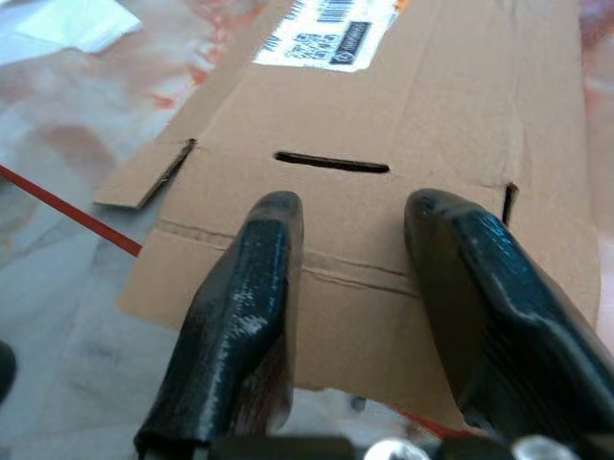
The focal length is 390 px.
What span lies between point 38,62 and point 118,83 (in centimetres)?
6.7

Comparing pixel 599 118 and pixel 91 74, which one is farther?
pixel 91 74

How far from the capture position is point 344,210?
4.44 inches

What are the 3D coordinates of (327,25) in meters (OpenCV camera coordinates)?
(0.009, -0.093, 0.181)

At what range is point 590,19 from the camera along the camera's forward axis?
0.498 ft

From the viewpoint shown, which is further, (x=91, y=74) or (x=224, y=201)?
(x=91, y=74)

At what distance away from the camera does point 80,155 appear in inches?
6.22

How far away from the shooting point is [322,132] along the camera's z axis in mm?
135

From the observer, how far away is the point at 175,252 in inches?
4.62

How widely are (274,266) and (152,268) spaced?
0.068 meters

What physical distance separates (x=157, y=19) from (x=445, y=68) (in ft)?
0.581

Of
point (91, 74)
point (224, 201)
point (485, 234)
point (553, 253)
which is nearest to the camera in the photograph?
point (485, 234)

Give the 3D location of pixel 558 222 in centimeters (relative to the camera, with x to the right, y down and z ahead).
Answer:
(6.8, -0.1, 10.5)

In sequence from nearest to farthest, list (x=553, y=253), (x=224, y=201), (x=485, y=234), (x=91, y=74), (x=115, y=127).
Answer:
(x=485, y=234) < (x=553, y=253) < (x=224, y=201) < (x=115, y=127) < (x=91, y=74)

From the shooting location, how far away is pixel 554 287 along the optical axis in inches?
2.39

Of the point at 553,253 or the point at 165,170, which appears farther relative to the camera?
the point at 165,170

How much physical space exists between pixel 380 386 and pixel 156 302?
0.208ft

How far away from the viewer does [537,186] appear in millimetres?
112

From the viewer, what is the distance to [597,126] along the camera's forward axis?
0.118 metres

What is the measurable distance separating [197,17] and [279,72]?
9.5cm

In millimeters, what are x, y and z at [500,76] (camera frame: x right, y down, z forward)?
(71, -55, 144)

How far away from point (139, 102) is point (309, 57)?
0.259 feet

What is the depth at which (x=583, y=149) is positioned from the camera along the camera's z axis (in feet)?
0.390
